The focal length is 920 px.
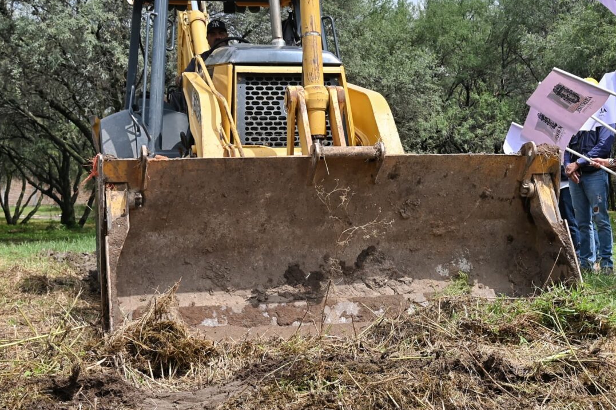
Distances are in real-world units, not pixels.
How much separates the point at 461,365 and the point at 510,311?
0.93 m

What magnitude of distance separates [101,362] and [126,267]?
0.96 meters

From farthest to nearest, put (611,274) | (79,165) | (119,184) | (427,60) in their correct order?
(79,165), (427,60), (611,274), (119,184)

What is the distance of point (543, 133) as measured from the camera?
673 centimetres

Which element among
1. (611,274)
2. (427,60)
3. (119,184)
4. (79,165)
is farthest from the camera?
(79,165)

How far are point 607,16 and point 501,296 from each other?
2008 centimetres

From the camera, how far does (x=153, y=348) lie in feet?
15.5

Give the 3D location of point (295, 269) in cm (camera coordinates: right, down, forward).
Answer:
(-7, 39, 559)

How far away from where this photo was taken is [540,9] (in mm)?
29031

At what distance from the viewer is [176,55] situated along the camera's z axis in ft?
25.4

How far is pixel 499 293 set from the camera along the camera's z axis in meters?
5.68

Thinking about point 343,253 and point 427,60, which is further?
point 427,60

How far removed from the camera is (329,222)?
18.5 feet

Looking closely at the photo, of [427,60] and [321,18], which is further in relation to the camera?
[427,60]

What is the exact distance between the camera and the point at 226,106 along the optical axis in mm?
6533

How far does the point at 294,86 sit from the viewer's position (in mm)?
6190

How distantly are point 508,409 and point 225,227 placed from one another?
7.76 ft

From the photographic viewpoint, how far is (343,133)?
5.82 meters

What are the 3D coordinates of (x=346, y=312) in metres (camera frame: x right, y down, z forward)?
(0.24, 0.64, 5.46)

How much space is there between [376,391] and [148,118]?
3.51 metres

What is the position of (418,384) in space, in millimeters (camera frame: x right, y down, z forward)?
(486, 784, 3979)

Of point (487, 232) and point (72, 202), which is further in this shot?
point (72, 202)

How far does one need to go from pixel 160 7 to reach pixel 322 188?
6.58 feet
